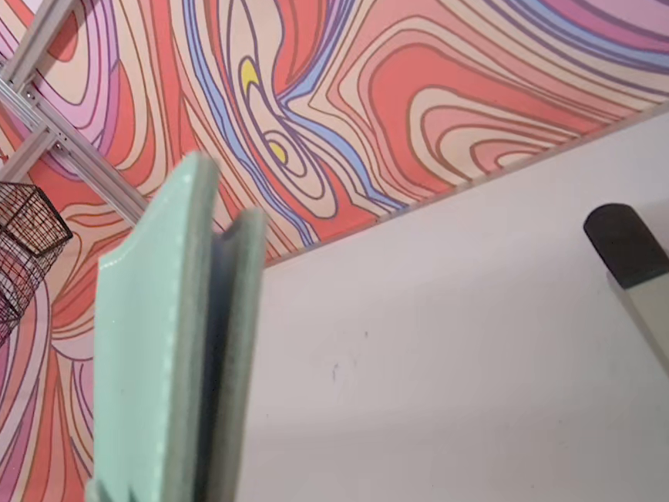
[request] Camera distance of point 85,14 (mm)?
[reply] 623 mm
[request] Judge whether point 559,292 lies more than 300 mm away from the camera.
[reply] yes
[request] distance camera point 379,126
Use mm.
[reply] 653 mm
[request] Point 379,126 and point 400,279: distance (mm)?
[reply] 173 mm
[request] If I'm looking through this camera, how far away is point 400,279 (mm)?
[reply] 599 mm
[request] hey which is further back, point 403,237 or point 442,347
[reply] point 403,237
[request] How far apart are point 85,14 and point 559,292 in real space, point to point (mm)?
[reply] 596 mm
[request] Could you work out the distance between point 403,237 and point 442,347 (mm)?
[reply] 173 mm
